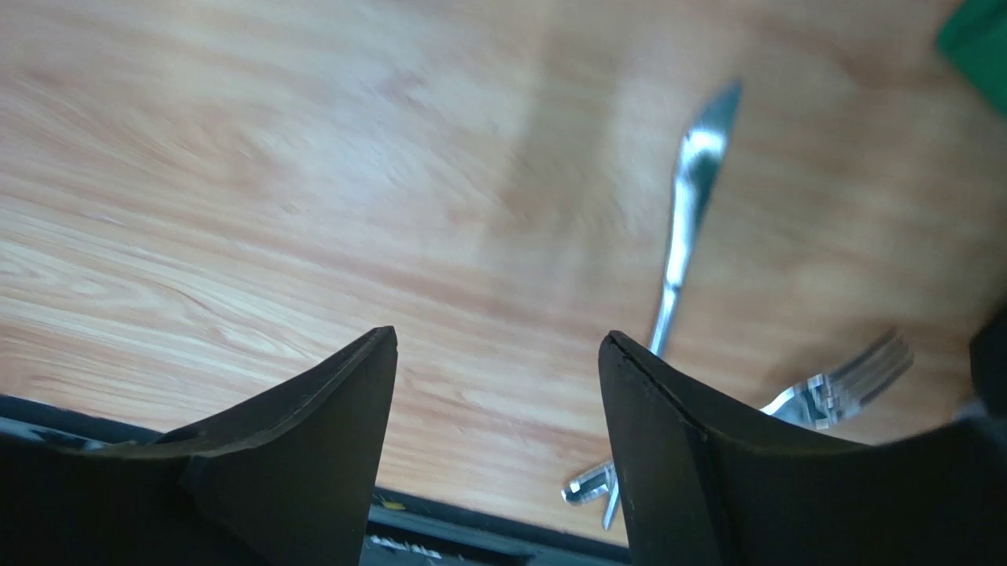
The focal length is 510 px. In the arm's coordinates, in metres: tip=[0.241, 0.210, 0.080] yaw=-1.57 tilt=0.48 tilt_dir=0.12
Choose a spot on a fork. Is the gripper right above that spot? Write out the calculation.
Fork: at (823, 399)
Where the gripper would land: (507, 259)
Offset right in the picture ≈ 0.143 m
Offset up in the picture ≈ -0.066 m
Picture right, in the arm's axes = (cos(yaw), sin(yaw)) = (cos(-1.57), sin(-1.57)) = (0.001, -1.000)
Picture up, in the arm's axes = (-sin(yaw), cos(yaw)) = (1.000, 0.001)
Move = offset right × picture right + offset up × picture up = 0.143 × (0.001, -1.000) + (-0.066) × (1.000, 0.001) = (-0.066, -0.143) m
Goal = tip + move = (0.241, 0.210) + (-0.066, -0.143) = (0.175, 0.067) m
Distance to move = √((-0.066)² + (-0.143)²) = 0.157 m
Lined up (within 0.02 m)? 0.157 ≥ 0.02, so no
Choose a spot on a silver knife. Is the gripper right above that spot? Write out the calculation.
Silver knife: at (708, 134)
Where the gripper would land: (507, 259)
Offset right in the picture ≈ 0.074 m
Offset up in the picture ≈ 0.051 m
Picture right, in the arm's axes = (cos(yaw), sin(yaw)) = (cos(-1.57), sin(-1.57)) = (0.001, -1.000)
Picture up, in the arm's axes = (-sin(yaw), cos(yaw)) = (1.000, 0.001)
Move = offset right × picture right + offset up × picture up = 0.074 × (0.001, -1.000) + 0.051 × (1.000, 0.001) = (0.051, -0.074) m
Goal = tip + move = (0.241, 0.210) + (0.051, -0.074) = (0.292, 0.136) m
Distance to move = √(0.051² + (-0.074)²) = 0.090 m
Lined up (within 0.02 m)? 0.090 ≥ 0.02, so no
